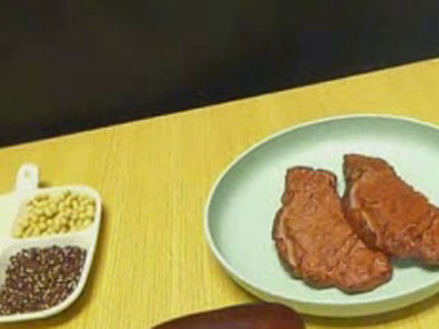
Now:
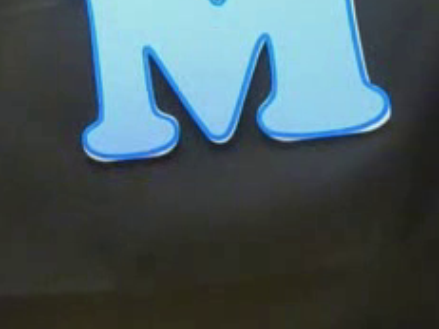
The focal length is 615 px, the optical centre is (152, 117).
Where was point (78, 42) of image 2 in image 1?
out of view
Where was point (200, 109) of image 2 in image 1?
out of view
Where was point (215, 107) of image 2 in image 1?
out of view
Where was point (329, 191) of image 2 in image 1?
out of view
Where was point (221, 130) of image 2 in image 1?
out of view
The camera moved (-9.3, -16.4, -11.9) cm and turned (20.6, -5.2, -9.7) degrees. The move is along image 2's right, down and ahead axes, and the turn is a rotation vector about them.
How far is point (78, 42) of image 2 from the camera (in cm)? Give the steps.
In image 1: out of view, so can't triangulate
Depth by eye ≈ 71.9 cm
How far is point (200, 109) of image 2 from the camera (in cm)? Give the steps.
In image 1: out of view, so can't triangulate
Depth by eye ≈ 69.6 cm
